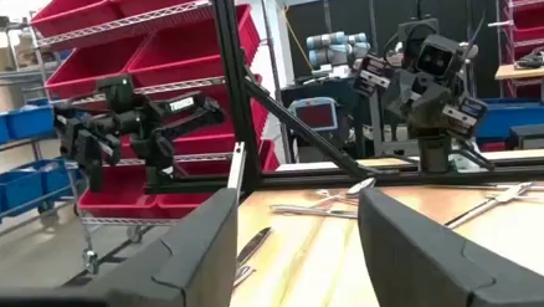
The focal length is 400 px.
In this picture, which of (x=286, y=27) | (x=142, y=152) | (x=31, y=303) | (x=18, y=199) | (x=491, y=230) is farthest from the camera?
(x=286, y=27)

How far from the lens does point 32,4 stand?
4.226 metres

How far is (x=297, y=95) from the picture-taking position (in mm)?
2803

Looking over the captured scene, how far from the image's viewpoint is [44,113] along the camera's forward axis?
11.049ft

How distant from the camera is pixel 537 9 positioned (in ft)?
10.831

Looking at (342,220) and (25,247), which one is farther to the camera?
(25,247)

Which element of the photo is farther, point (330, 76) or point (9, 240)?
point (9, 240)

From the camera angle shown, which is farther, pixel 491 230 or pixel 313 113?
pixel 313 113

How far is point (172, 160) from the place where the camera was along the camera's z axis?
0.946m

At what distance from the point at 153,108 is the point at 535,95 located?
3.152 m

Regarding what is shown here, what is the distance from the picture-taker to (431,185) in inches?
28.45

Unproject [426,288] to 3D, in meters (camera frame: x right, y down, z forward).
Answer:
(0.028, 0.024, 0.074)

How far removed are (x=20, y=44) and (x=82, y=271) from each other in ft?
10.161

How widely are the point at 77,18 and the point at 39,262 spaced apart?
1.680 metres

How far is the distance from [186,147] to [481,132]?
2032 mm

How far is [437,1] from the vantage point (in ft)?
12.796

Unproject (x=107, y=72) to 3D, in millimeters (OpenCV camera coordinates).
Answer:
(-910, -446, 2171)

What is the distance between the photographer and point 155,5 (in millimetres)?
1822

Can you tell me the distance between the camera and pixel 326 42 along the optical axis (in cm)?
284.3

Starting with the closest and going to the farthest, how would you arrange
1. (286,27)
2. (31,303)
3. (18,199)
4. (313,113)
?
(31,303)
(313,113)
(18,199)
(286,27)

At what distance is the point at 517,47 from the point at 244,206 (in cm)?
341.8

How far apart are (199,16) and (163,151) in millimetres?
1031

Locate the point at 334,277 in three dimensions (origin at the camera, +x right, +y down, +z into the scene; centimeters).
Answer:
(7.4, 14.8, 48.9)
